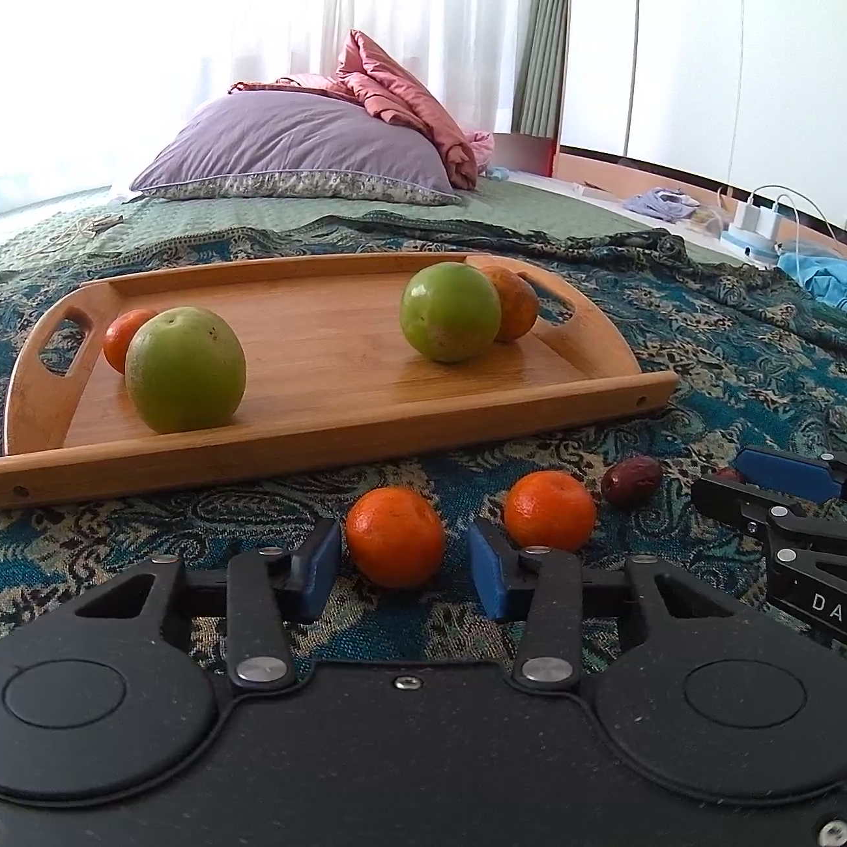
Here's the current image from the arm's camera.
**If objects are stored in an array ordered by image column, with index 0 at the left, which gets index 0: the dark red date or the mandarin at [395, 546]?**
The mandarin

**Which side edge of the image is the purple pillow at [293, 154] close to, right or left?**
Left

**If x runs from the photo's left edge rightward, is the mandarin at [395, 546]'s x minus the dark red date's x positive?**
No

